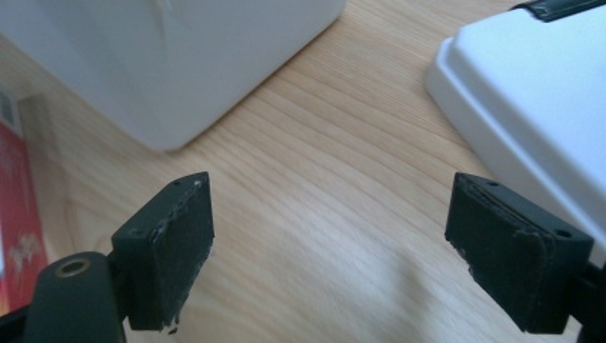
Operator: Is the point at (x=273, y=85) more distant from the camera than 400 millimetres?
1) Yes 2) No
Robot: 2) No
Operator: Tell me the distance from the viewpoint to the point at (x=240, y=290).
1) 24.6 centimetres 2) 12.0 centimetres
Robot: 2) 12.0 centimetres
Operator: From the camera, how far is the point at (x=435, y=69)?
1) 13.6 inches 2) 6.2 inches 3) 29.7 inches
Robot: 2) 6.2 inches
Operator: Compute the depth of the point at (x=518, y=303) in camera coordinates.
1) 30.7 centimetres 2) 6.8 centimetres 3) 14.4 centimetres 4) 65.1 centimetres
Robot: 2) 6.8 centimetres
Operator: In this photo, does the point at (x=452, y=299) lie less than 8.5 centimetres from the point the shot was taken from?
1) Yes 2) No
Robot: 2) No
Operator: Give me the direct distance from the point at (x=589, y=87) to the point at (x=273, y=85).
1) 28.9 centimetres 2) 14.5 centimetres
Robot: 2) 14.5 centimetres
